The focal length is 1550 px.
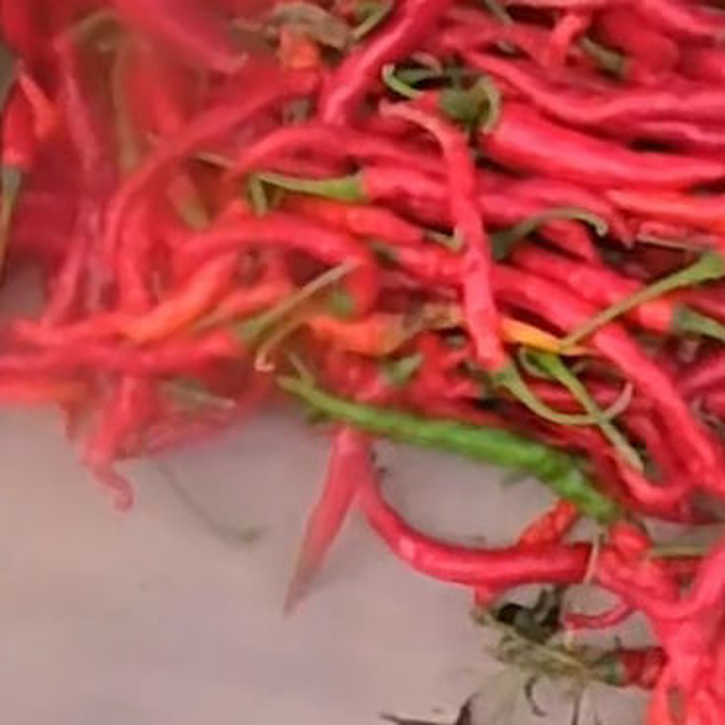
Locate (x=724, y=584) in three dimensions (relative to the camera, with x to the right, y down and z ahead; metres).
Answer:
(0.107, 0.066, 0.451)

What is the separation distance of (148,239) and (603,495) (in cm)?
17.3

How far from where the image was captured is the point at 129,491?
20.58 inches

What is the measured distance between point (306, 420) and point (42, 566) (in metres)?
0.102

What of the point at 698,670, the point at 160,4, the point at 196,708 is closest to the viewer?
the point at 698,670

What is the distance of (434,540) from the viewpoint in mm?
518

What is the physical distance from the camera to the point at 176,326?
49.3 cm

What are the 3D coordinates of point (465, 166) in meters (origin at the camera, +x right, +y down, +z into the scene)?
(0.031, -0.058, 0.464)

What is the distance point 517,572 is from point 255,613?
8.9cm

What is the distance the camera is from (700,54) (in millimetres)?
486

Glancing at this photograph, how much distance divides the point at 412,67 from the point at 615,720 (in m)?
0.220

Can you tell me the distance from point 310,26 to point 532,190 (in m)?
0.100

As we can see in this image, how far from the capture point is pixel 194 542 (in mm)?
526

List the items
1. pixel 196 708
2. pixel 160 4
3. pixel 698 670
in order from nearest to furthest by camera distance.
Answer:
1. pixel 698 670
2. pixel 196 708
3. pixel 160 4

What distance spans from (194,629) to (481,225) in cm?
16.8

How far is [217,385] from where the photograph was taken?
19.29 inches

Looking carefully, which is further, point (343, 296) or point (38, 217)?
point (38, 217)

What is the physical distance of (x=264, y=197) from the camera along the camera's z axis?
1.626 feet

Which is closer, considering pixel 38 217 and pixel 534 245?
pixel 534 245

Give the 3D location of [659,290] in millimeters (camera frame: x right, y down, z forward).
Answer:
(89, -22, 462)

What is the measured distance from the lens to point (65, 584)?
1.728 feet

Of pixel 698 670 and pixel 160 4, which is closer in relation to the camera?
pixel 698 670

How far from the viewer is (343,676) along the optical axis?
1.663 ft
